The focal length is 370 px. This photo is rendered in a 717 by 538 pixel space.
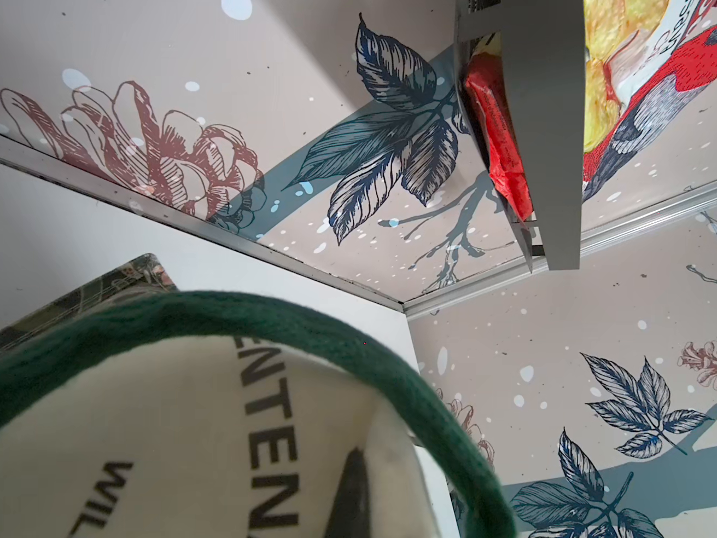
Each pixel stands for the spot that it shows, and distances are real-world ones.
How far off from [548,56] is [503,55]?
0.02 metres

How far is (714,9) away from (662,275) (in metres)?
0.53

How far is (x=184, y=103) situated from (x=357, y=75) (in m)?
0.16

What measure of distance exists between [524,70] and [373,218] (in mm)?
428

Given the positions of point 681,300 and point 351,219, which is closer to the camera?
point 351,219

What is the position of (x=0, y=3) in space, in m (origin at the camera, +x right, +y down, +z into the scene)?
(-0.231, -0.161, 0.239)

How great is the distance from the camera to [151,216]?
0.41 metres

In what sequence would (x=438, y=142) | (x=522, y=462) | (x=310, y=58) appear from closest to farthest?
(x=310, y=58), (x=438, y=142), (x=522, y=462)

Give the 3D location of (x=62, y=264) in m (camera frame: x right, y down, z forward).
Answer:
(-0.237, -0.004, 0.302)

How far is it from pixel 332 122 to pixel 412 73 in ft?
0.32

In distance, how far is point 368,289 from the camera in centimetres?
85.9

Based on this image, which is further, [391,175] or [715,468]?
[715,468]

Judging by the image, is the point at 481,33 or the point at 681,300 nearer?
the point at 481,33

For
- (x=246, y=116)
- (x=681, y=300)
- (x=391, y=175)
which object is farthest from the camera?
(x=681, y=300)

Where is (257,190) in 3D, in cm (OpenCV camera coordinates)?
(-12.6, -9.3, 46.4)

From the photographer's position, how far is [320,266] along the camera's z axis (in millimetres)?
689

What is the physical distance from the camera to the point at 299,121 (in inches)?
15.26

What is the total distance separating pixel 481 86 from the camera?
0.19 metres

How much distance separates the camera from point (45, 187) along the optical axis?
309mm

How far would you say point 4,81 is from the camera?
280mm

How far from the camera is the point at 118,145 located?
0.35 meters

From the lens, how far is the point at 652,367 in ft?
2.39

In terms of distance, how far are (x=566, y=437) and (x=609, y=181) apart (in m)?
0.50
